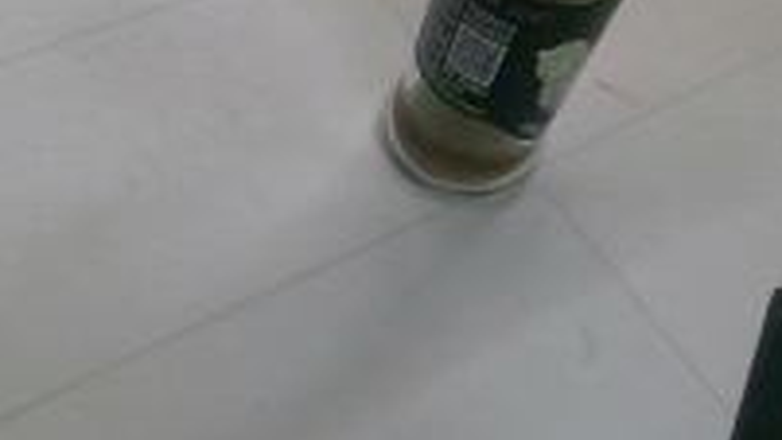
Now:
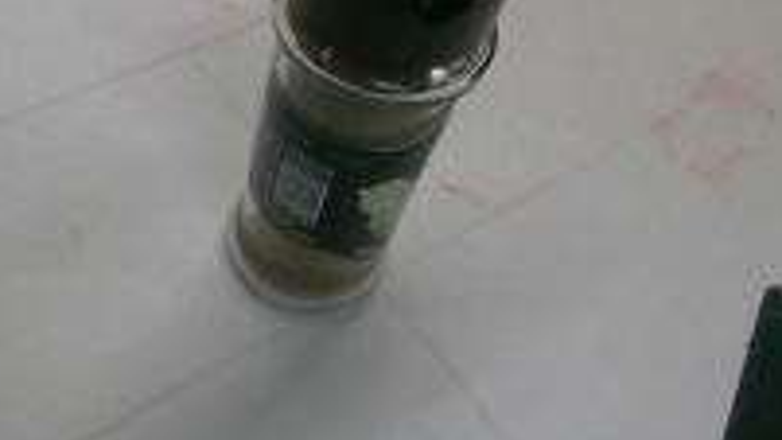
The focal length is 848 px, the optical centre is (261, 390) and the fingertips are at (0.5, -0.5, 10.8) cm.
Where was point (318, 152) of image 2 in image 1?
[503, 7]
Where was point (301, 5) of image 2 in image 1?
out of view
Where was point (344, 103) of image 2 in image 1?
out of view
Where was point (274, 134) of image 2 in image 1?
out of view
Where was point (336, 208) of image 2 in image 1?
[512, 72]
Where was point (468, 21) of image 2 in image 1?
out of view
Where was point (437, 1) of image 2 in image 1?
out of view
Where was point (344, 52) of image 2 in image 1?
out of view
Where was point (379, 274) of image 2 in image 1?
[534, 162]
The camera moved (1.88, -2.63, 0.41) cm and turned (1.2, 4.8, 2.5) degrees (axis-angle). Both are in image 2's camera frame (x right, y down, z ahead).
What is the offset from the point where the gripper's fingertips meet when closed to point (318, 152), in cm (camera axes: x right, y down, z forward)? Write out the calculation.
In image 1: (503, 7)
Lens distortion: small
Corrected for the turn = (503, 7) rotated by (-1.2, -4.8, -2.5) degrees = (410, 27)
Shift in y = 27 - 152 = -125 px
Pixels from centre = 27 - 390 = -363 px
Depth = (focal length · move down - pixels from centre · move ahead) / shift = (848 · (-2.63) - (-363) · 0.41) / (-125) = (-2230.24 - (-148.83)) / (-125) = -2081.41 / (-125) = 16.7 cm
Right of the camera = (x - centre x) · depth / focal length = (318 - 261) · 16.7 / 848 = 1.1 cm
Down from the camera = (y - centre y) · depth / focal length = (152 - 390) · 16.7 / 848 = -4.7 cm
From the fingertips = (right, down, depth) - fingertips = (1.1, -4.7, 16.7) - (0.5, -0.5, 10.8) = (0.6, -4.2, 5.9) cm
Would the fingertips close on that exact spot? no
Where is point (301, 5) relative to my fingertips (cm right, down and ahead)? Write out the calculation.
In image 1: out of view, so can't triangulate
Depth by eye ≈ 14.6 cm
Right of the camera = (x - centre x) · depth / focal length = (301 - 261) · 14.6 / 848 = 0.7 cm
Down from the camera = (y - centre y) · depth / focal length = (5 - 390) · 14.6 / 848 = -6.6 cm
From the fingertips = (right, down, depth) - fingertips = (0.7, -6.6, 14.6) - (0.5, -0.5, 10.8) = (0.2, -6.1, 3.8) cm
Would the fingertips close on that exact spot? no
